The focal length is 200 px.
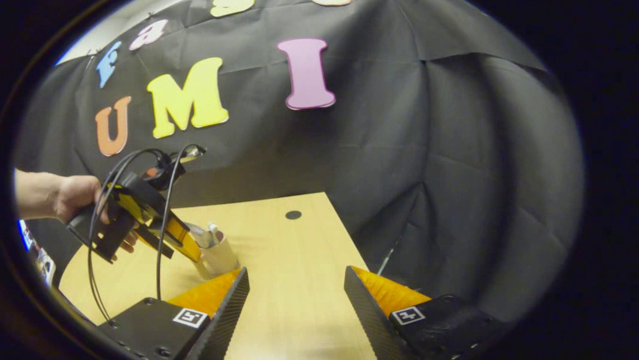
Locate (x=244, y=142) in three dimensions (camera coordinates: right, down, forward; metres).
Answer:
(-0.289, -0.171, 0.701)

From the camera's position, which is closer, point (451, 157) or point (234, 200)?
point (451, 157)

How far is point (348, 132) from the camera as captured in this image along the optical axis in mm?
729

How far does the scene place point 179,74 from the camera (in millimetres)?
531

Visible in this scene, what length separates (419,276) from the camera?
2.308ft

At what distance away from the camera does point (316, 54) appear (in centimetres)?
58.2

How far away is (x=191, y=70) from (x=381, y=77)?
783 millimetres

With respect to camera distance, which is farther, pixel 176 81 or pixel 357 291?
pixel 176 81

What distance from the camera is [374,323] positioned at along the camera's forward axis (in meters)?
0.074

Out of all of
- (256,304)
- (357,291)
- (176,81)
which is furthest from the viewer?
(176,81)

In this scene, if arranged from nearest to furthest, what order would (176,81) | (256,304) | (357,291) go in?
(357,291), (256,304), (176,81)

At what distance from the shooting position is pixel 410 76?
0.636m

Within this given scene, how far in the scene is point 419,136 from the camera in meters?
0.734

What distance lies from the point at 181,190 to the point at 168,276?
0.501 m

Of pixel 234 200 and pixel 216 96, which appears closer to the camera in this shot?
pixel 216 96

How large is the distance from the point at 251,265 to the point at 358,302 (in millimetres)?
430

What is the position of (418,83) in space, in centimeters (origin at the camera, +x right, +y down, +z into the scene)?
(43.2, -46.1, 63.8)

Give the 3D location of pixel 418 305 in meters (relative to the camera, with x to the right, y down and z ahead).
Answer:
(0.056, 0.074, 0.071)

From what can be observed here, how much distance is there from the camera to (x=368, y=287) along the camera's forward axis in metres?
0.109

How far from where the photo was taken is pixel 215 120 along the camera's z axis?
654 millimetres

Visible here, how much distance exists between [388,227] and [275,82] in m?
0.920

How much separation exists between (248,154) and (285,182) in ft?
0.664

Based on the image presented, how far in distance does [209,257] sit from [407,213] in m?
0.855
